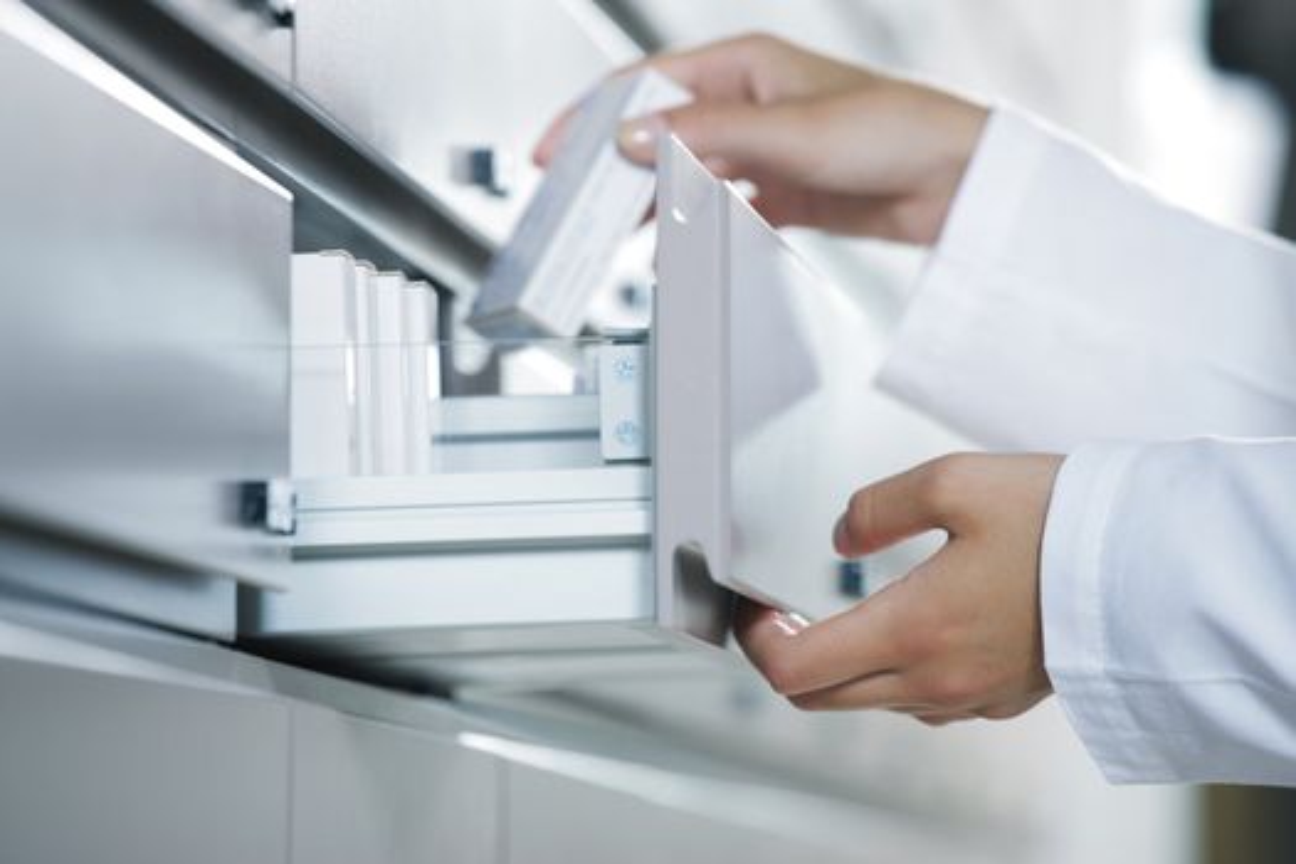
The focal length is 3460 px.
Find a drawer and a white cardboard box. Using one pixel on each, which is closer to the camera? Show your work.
Drawer: at (583, 509), depth ≈ 115.0 cm
White cardboard box: at (573, 218), depth ≈ 143.7 cm
Comparison: 115.0 < 143.7
Closer to the camera: drawer
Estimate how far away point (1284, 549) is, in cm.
120.8
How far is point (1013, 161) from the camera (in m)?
1.669
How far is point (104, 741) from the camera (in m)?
1.021
